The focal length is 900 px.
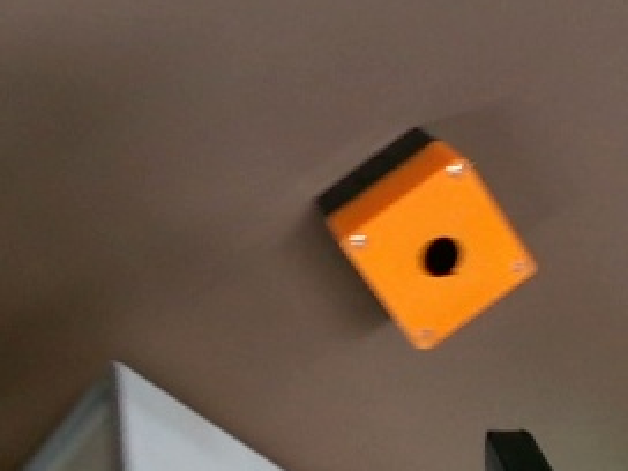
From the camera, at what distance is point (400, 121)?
48.4 cm

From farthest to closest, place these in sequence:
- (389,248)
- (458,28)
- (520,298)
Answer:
(520,298)
(458,28)
(389,248)

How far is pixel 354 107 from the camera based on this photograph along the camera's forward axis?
18.71 inches

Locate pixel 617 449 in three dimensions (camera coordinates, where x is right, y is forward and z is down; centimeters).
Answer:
(19.6, 60.3, 13.6)

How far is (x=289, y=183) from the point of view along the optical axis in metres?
0.484

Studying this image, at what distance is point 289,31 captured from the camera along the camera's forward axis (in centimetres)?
45.2

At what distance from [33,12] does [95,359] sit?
0.627 feet

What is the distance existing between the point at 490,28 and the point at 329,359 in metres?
0.208

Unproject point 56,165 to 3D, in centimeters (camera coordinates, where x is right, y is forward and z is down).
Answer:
(-13.2, 45.2, -3.6)

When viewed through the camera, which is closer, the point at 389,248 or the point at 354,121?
the point at 389,248

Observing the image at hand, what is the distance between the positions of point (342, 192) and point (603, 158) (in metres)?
0.158

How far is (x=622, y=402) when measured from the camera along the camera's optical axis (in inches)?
23.23

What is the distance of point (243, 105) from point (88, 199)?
0.309 ft

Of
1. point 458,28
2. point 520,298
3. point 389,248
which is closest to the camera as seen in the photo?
point 389,248

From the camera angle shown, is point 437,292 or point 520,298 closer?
point 437,292

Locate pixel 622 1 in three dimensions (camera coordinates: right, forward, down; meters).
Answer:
(0.170, 0.486, -0.130)

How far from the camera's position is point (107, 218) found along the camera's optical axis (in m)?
0.468

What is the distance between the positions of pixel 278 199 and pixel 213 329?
8.2 cm

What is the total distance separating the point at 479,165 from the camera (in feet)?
1.655

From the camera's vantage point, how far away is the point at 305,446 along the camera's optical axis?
54.7cm

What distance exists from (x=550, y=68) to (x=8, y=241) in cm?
30.6

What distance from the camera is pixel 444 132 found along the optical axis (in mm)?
493
